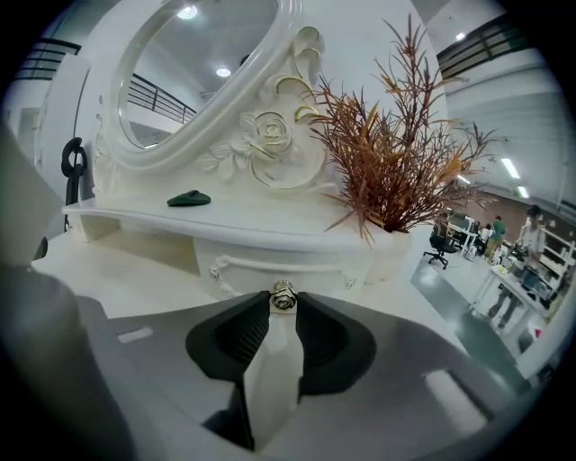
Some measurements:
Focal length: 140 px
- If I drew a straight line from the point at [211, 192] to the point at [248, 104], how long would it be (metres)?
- 0.152 metres
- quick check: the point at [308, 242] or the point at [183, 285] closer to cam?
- the point at [308, 242]
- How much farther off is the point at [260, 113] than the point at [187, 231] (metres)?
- 0.067 metres
